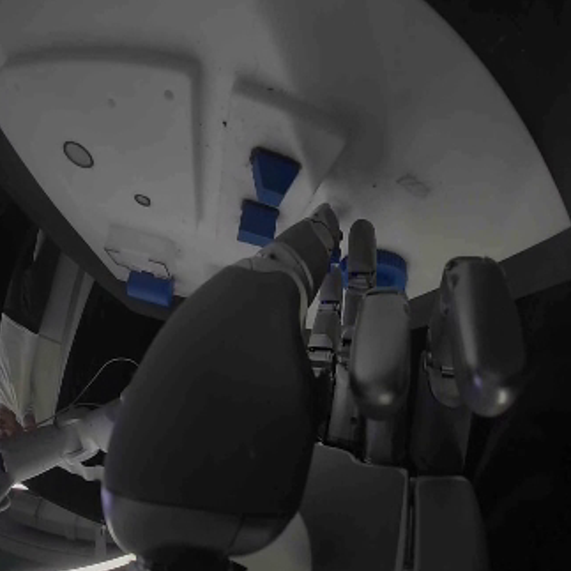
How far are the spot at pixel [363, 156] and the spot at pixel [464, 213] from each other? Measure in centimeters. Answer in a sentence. A string stretched from the spot at pixel [363, 156] to the spot at pixel [464, 213] would measure 7.5 cm.
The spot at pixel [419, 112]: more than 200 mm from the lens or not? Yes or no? No
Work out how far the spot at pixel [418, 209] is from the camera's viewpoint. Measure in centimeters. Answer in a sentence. Looking through the camera, the spot at pixel [418, 209] is about 13.5 cm away.
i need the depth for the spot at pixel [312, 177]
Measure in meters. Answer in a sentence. The z-distance from the camera to the spot at pixel [312, 177] is 0.120 m.
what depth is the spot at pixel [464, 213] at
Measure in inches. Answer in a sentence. From the viewpoint of this photo, the spot at pixel [464, 213] is 5.0 in away.
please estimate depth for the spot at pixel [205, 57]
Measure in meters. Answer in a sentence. The camera is separated from the spot at pixel [205, 57] by 0.079 m.
